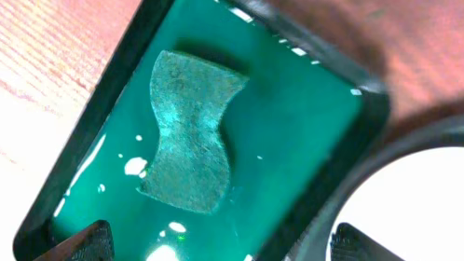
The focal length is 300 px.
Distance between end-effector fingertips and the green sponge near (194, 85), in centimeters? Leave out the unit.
14.0

